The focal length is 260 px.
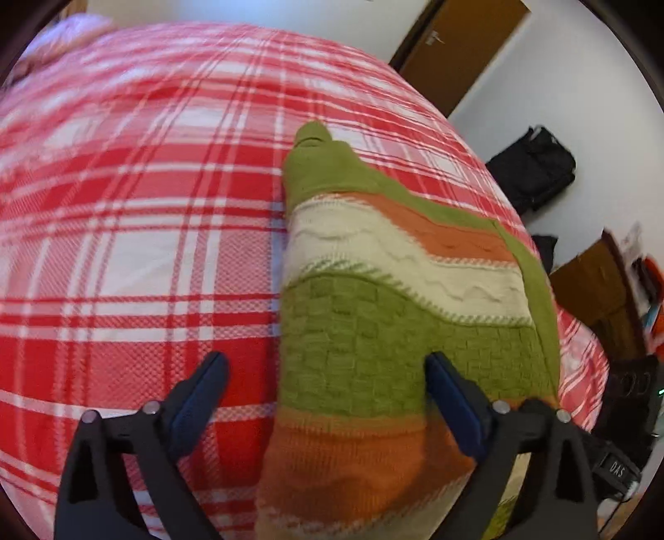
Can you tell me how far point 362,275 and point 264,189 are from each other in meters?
0.099

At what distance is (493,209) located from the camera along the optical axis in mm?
307

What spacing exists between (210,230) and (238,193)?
0.113ft

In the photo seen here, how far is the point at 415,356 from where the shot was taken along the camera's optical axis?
0.104 meters

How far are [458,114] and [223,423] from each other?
9.756ft

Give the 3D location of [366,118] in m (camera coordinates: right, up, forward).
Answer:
(0.054, 0.221, 0.287)

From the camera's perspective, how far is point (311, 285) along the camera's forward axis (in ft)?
0.334

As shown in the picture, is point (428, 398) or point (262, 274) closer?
point (428, 398)

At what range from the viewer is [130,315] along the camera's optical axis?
0.095 metres

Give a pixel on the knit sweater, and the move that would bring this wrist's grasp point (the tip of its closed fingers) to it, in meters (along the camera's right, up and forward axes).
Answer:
(373, 315), offset (0.019, 0.023, -0.031)

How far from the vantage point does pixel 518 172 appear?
1360 millimetres

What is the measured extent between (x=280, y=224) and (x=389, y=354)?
0.326 ft

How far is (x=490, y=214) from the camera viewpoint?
291mm

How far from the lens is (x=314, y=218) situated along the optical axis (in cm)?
11.7

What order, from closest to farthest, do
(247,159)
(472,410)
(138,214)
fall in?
(472,410)
(138,214)
(247,159)

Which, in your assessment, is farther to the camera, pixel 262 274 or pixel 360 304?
pixel 262 274

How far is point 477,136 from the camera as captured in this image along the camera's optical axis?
1829 mm

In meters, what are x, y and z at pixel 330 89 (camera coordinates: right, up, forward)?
(0.008, 0.291, 0.302)
